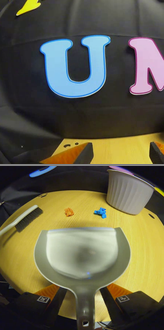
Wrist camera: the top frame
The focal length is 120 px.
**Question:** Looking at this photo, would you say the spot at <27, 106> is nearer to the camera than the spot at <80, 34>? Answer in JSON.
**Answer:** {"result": false}

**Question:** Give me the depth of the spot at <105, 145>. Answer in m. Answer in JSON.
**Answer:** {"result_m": 0.648}

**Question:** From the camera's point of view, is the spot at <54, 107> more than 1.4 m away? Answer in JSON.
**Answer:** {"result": false}

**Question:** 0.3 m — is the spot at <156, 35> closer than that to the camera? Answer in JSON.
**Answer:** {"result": false}

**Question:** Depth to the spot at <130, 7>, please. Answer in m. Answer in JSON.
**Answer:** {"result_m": 0.590}

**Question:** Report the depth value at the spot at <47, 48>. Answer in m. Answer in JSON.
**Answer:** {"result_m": 0.707}

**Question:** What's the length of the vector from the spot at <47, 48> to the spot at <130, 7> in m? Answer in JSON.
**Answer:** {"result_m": 0.618}

